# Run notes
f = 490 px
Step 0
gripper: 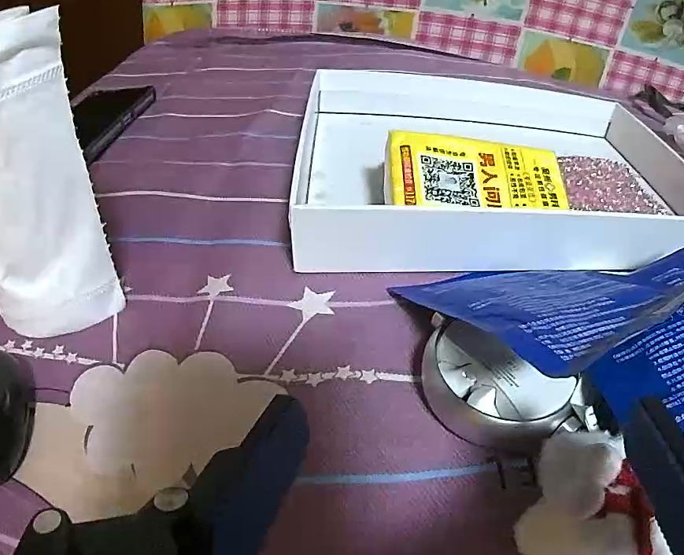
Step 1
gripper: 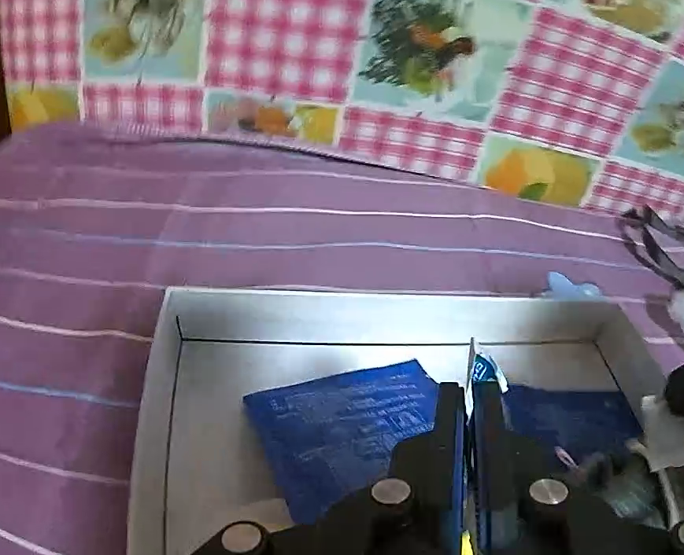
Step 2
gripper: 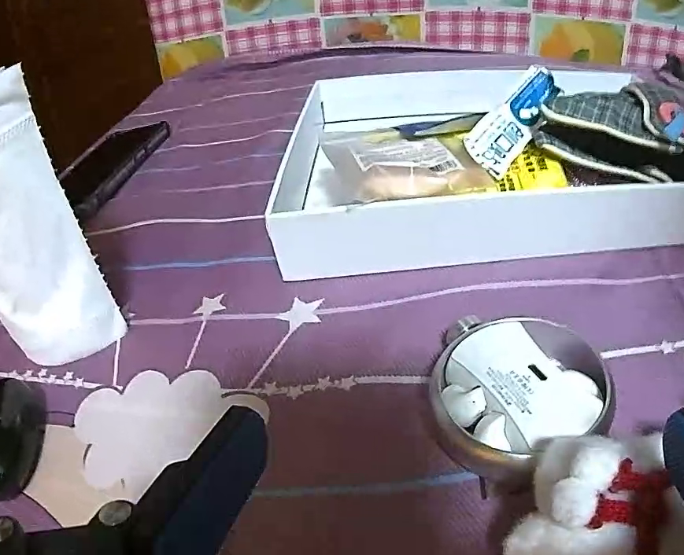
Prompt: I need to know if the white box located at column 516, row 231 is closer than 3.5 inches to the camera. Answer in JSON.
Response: {"estimate": false}

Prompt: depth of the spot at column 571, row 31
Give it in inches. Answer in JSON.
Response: {"estimate_in": 18.3}

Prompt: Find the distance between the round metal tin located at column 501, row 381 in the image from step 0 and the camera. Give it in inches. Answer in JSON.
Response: {"estimate_in": 6.5}

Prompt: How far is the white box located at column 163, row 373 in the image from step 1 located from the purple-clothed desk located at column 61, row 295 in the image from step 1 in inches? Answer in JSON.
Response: {"estimate_in": 4.6}

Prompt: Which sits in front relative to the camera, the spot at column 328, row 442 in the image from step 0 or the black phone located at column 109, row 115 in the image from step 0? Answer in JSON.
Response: {"estimate": "spot at column 328, row 442 in the image from step 0"}

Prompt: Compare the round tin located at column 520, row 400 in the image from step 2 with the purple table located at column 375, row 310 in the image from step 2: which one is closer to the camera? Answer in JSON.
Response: {"estimate": "round tin"}

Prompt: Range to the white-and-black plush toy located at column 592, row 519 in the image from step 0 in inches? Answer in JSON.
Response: {"estimate_in": 4.4}

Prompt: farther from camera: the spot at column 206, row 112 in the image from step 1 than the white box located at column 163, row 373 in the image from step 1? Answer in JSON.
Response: {"estimate": true}

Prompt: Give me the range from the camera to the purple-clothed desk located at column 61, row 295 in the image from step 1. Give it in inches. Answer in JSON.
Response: {"estimate_in": 10.7}

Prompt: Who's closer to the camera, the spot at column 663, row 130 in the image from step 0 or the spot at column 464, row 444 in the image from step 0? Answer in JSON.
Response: {"estimate": "spot at column 464, row 444 in the image from step 0"}

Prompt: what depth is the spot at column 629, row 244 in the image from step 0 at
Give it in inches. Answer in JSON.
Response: {"estimate_in": 8.9}

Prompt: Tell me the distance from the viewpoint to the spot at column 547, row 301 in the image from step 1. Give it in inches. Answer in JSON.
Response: {"estimate_in": 10.3}

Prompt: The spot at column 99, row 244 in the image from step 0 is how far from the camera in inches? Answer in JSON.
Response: {"estimate_in": 7.7}

